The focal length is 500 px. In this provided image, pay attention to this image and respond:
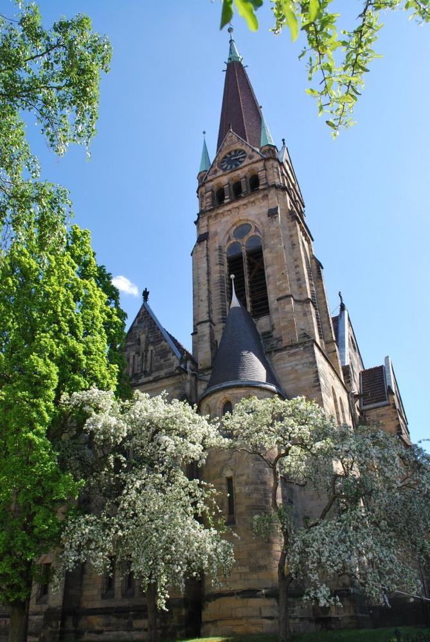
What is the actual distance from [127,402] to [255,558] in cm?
631

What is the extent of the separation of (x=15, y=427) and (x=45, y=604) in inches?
375

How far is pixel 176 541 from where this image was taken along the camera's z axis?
12.4m

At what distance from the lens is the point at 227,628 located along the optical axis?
1486 centimetres

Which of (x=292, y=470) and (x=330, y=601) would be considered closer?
(x=330, y=601)

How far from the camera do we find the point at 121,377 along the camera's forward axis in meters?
18.2

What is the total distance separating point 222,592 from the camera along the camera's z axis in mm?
15508

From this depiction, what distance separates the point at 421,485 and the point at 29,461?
1048 centimetres

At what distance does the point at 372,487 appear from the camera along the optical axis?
506 inches

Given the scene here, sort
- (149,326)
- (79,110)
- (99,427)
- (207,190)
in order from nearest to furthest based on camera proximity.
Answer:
(79,110)
(99,427)
(149,326)
(207,190)

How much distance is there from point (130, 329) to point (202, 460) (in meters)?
13.3

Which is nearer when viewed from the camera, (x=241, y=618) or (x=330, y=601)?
(x=330, y=601)

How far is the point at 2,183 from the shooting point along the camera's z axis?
10664 mm

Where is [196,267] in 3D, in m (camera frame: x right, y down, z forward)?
(-1.05, -3.03, 28.44)

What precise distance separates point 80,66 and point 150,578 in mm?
12601

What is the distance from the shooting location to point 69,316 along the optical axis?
1592 centimetres

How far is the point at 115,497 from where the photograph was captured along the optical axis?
14.5 m

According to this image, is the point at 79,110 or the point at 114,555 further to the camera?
the point at 114,555

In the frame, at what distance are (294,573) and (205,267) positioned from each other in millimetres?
18142

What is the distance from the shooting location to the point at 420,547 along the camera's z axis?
12.6 meters

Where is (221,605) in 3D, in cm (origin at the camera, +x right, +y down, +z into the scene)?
(20, 867, 1530)

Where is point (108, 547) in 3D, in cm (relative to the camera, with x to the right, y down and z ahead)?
(-263, 564, 1249)

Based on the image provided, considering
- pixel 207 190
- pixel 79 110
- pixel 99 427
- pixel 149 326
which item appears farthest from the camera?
pixel 207 190
